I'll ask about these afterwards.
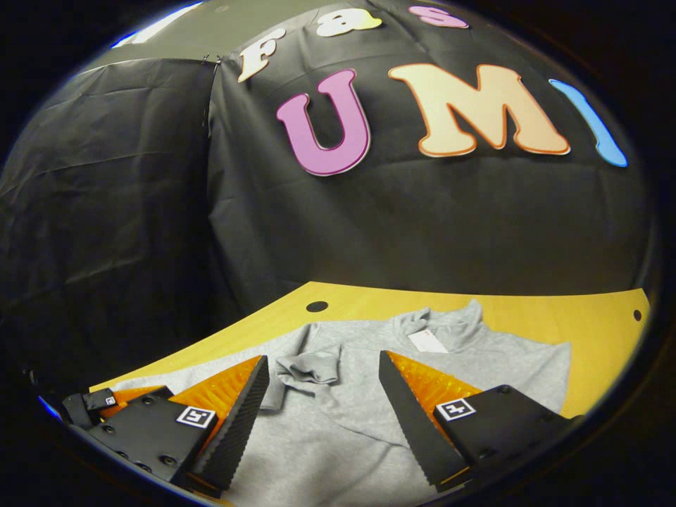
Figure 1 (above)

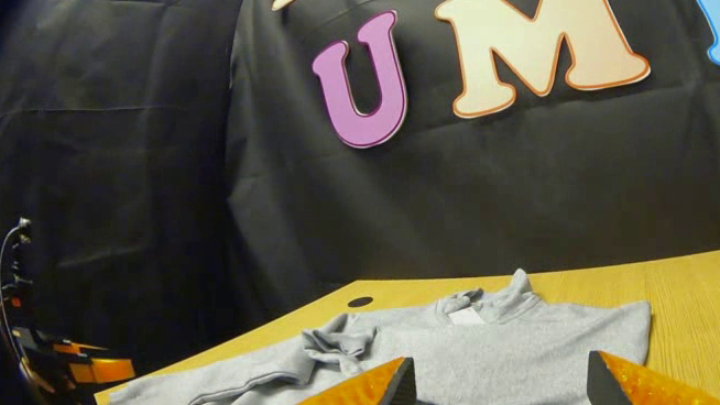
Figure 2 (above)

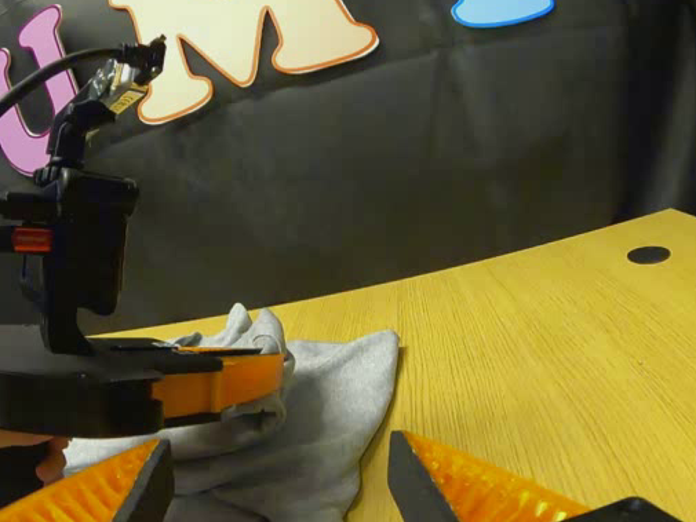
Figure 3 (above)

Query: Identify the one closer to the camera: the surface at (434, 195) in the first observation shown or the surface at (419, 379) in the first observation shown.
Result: the surface at (419, 379) in the first observation shown
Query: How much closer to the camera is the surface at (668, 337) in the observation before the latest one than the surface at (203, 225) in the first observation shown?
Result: 56.1 centimeters
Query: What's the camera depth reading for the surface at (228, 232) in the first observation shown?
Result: 79.5 centimeters
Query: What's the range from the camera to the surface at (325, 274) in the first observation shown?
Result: 68.3 centimeters
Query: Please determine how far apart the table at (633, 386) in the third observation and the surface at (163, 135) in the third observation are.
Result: 68.0 centimeters
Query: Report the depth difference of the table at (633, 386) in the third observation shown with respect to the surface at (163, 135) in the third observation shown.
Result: -34.7 centimeters
